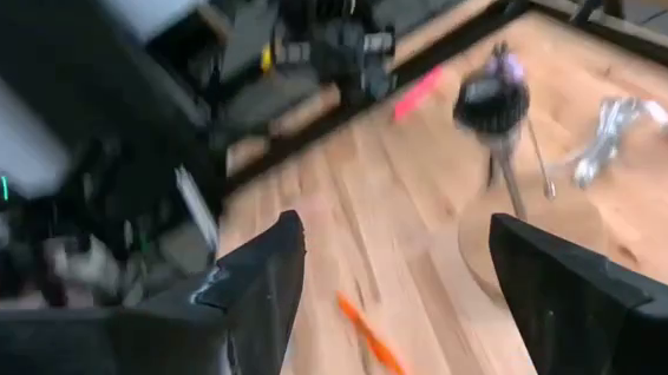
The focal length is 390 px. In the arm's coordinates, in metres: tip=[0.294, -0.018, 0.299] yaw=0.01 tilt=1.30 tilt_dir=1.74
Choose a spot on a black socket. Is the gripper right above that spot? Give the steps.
Black socket: pixel (491, 104)
Where the gripper would land: below the image
Error right in the image ~ 0.041 m
Error up in the image ~ 0.150 m
Image right, in the arm's axes = (cos(yaw), sin(yaw)) = (cos(0.01), sin(0.01)) = (1.000, 0.010)
Image up, in the arm's axes = (-sin(yaw), cos(yaw)) = (-0.010, 1.000)
Move = error right * image right + error up * image up = 0.041 * (1.000, 0.010) + 0.150 * (-0.010, 1.000) = (0.040, 0.150) m
Goal = tip + move = (0.294, -0.018) + (0.040, 0.150) = (0.334, 0.132) m
Distance to move = sqrt(0.040**2 + 0.150**2) = 0.155 m
Lined up (within 0.02 m)? 0.155 >= 0.02, so no
